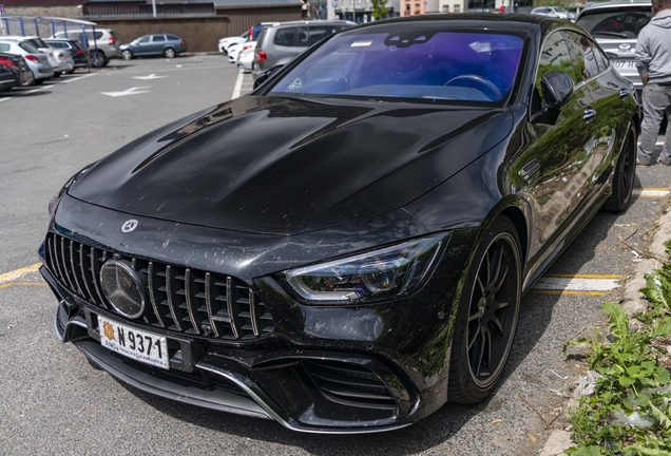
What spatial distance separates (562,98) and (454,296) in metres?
1.58

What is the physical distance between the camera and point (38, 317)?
12.9ft

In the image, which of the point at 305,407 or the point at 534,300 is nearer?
the point at 305,407

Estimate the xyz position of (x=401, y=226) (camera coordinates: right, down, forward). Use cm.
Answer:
(24, -1, 242)

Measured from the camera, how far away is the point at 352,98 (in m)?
3.84

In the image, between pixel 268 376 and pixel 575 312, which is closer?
pixel 268 376

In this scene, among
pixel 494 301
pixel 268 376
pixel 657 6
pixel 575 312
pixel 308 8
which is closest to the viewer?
pixel 268 376

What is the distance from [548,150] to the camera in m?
3.40

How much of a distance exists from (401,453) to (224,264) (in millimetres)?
1018

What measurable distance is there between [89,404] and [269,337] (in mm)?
1163

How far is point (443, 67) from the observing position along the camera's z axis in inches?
150

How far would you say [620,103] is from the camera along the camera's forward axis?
5000mm

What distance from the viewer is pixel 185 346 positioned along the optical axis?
8.06 feet

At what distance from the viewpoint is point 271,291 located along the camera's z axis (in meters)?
2.33

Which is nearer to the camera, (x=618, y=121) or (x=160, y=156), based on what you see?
(x=160, y=156)

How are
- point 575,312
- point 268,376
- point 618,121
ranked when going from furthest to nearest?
1. point 618,121
2. point 575,312
3. point 268,376

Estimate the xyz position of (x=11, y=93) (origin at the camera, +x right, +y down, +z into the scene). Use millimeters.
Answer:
(-8934, -3704, 18594)

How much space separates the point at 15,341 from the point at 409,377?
237 centimetres

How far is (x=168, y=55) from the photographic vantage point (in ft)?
133

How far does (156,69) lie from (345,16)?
5219 centimetres

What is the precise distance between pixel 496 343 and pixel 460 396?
45cm

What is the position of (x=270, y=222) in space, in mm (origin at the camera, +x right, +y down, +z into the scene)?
(-239, -21, 2488)

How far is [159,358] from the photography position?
8.34ft
